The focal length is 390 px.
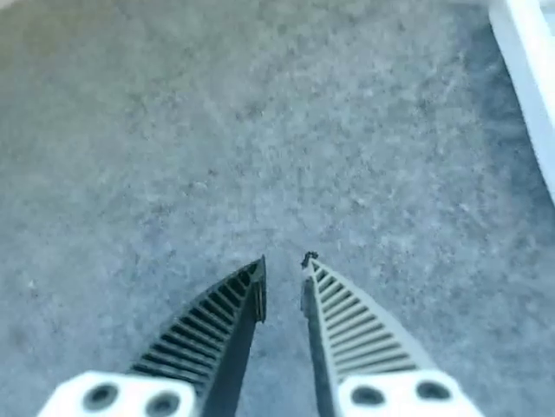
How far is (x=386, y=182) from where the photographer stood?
17.8cm

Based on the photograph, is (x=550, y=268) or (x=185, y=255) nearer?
(x=550, y=268)

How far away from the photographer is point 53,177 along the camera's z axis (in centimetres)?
25.5

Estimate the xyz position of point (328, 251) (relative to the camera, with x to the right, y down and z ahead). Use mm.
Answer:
(23, 19, 173)

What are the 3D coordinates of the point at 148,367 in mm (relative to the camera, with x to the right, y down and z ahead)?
(-27, 34, 84)

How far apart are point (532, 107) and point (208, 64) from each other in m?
0.180

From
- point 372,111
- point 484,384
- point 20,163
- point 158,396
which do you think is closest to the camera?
point 158,396

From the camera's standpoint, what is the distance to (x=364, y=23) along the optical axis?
8.71 inches

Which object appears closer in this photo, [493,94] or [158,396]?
[158,396]

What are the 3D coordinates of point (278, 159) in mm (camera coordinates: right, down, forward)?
(2, -25, 202)

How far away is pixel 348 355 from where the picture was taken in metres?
0.087

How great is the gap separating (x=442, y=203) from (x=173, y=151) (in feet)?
0.484

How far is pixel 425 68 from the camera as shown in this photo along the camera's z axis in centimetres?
19.6

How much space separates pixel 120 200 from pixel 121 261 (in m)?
0.039

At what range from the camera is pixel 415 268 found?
15.9 centimetres

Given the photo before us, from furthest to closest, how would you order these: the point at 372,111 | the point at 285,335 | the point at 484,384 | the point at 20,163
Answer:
the point at 20,163
the point at 372,111
the point at 285,335
the point at 484,384

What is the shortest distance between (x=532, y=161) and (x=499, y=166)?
12 mm

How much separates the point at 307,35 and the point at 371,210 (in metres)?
0.121

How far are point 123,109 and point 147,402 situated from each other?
226 millimetres

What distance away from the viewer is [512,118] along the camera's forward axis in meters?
0.171

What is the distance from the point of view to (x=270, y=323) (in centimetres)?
16.8

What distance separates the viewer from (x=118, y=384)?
0.076 metres

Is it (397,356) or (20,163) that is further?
(20,163)
